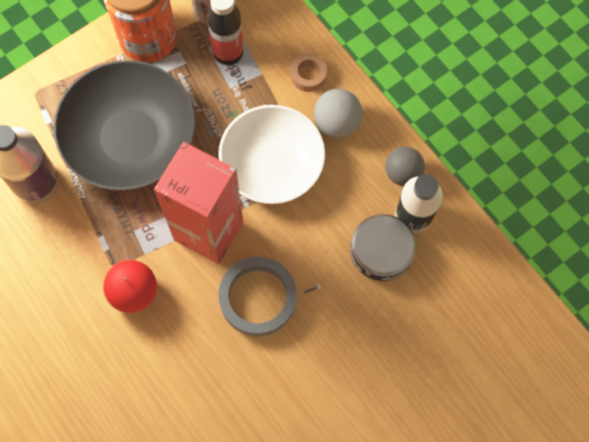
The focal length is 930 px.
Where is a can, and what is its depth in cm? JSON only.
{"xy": [383, 247], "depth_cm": 121.2}
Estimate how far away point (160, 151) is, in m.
1.281
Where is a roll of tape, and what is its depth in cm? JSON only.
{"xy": [250, 267], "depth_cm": 121.6}
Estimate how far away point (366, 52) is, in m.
2.278
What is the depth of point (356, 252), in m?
1.209
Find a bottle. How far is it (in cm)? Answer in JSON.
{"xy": [26, 166], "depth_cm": 115.5}
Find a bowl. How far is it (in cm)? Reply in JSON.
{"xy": [273, 153], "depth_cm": 128.3}
